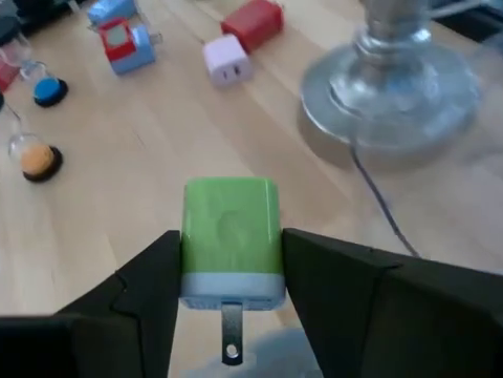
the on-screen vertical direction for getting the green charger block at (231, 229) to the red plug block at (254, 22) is up
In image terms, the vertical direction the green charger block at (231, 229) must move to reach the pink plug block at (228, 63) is up.
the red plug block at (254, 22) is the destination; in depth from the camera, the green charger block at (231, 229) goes farther
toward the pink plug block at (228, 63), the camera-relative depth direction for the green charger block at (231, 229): farther
